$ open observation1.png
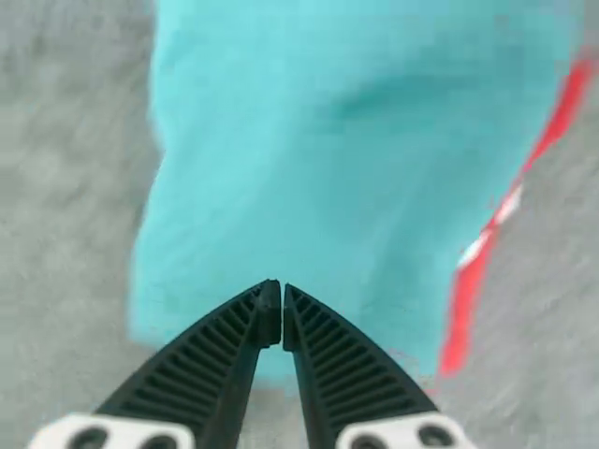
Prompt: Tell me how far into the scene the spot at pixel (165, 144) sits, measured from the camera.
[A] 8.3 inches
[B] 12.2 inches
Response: [A]

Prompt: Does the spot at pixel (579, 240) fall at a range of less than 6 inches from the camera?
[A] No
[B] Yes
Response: [A]

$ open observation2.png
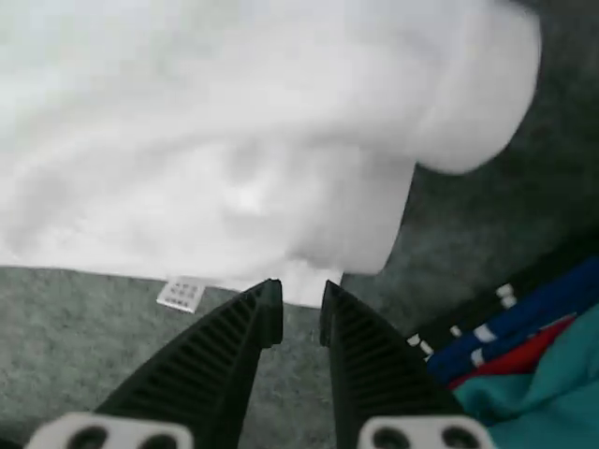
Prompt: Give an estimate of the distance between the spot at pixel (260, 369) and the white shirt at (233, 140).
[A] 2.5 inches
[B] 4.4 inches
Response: [B]

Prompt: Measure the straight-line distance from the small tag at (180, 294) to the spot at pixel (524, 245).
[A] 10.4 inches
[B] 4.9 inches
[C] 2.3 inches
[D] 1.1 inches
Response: [B]

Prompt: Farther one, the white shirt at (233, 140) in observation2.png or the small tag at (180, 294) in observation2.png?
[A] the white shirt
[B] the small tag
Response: [B]

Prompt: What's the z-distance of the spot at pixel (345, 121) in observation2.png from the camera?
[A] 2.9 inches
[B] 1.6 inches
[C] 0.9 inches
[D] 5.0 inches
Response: [D]

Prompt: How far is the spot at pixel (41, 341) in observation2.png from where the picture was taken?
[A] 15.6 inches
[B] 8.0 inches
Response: [B]

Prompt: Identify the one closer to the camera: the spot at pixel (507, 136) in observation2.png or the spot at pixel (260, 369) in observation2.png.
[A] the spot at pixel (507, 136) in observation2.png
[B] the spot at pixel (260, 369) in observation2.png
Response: [A]

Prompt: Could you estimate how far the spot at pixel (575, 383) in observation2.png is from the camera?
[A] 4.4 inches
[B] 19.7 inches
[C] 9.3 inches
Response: [A]

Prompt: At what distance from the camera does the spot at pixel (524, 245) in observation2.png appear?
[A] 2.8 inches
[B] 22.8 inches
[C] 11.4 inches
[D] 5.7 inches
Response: [D]

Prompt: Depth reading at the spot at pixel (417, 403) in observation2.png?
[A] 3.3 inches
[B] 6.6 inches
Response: [A]

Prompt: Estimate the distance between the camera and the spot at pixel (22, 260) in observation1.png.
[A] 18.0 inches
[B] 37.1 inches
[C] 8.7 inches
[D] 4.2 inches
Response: [C]

